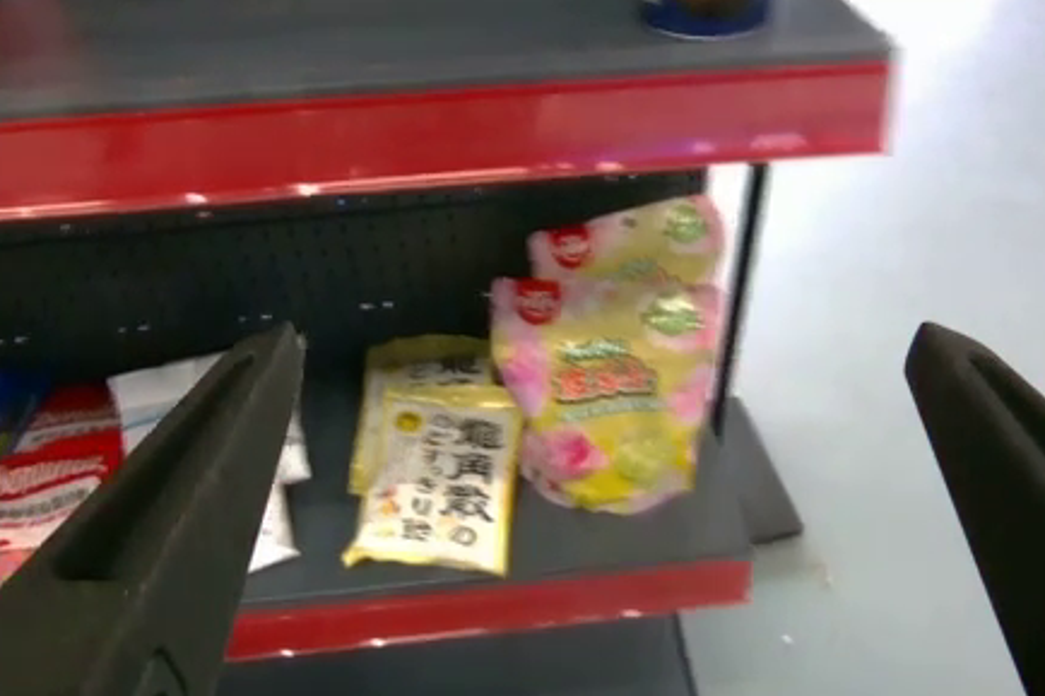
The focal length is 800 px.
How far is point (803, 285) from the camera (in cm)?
171.0
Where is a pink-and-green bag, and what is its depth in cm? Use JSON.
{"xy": [620, 367], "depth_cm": 61.7}
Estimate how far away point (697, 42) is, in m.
0.366
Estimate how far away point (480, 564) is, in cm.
64.9
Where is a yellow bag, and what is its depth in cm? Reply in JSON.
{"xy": [434, 487], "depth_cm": 68.7}
